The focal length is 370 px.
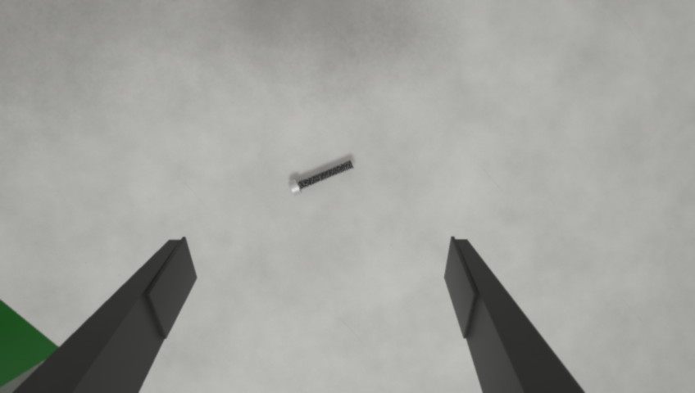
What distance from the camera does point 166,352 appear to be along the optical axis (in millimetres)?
291

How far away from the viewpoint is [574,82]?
0.993 feet

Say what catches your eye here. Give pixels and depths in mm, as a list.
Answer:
- bolt (317, 178): 284 mm

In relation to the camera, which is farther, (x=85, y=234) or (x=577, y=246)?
(x=577, y=246)

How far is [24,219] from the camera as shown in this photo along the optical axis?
28.2cm

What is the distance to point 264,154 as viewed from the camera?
0.953 feet

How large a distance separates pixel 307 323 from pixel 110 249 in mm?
165

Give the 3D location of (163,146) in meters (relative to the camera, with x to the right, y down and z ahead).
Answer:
(-0.143, -0.039, 0.286)

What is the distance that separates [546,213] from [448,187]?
86 mm

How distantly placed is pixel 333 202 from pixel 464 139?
0.389ft

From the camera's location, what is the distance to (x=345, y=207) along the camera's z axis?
0.969ft

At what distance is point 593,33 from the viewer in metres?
0.302

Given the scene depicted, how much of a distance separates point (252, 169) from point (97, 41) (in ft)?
0.497

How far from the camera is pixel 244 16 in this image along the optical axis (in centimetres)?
28.6

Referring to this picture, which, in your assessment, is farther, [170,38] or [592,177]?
[592,177]

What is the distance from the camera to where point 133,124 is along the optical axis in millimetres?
284

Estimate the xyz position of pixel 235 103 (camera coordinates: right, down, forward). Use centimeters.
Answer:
(-8.8, -7.3, 28.8)
